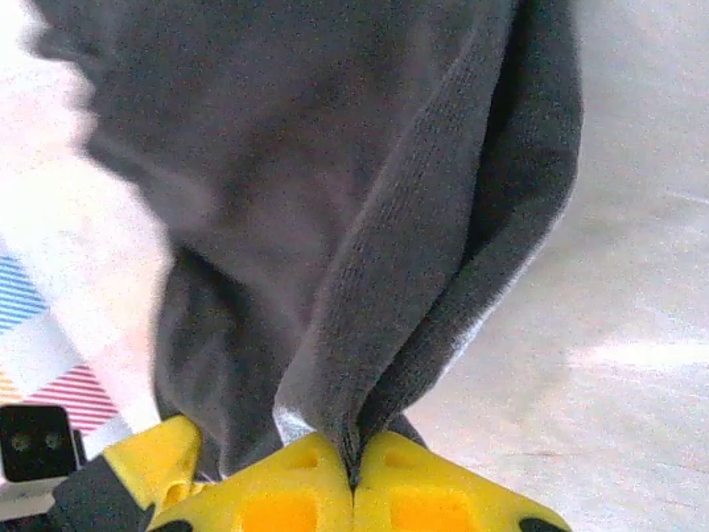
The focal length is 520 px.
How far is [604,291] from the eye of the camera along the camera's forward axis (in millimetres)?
146

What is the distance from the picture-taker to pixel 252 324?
9.68 inches

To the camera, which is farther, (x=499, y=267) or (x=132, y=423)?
(x=132, y=423)

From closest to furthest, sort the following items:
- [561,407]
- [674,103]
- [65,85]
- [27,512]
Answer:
1. [674,103]
2. [561,407]
3. [27,512]
4. [65,85]

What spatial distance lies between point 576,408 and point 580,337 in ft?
0.100

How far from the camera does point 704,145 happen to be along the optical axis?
0.375 ft

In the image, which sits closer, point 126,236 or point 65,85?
point 65,85

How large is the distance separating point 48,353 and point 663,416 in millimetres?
735

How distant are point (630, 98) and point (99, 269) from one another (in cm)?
41.4

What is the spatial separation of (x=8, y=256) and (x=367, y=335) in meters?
0.738

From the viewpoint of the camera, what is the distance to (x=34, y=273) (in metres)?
0.588

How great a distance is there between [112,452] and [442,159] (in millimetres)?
193

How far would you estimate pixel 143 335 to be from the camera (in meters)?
0.441

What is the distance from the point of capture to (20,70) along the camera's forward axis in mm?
328

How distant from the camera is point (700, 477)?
15.7cm

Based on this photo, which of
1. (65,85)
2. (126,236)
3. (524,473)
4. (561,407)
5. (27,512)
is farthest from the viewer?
(126,236)

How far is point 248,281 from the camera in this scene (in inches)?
9.49

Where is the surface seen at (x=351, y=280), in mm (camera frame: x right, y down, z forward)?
(-1, 3, 101)

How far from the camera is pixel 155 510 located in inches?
8.05

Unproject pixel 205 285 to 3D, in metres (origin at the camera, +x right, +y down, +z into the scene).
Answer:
(-0.075, 0.010, 0.260)

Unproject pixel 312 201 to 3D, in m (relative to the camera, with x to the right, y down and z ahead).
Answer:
(-0.016, -0.024, 0.195)

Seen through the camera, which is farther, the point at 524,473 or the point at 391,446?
the point at 524,473

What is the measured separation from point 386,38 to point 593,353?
112 mm
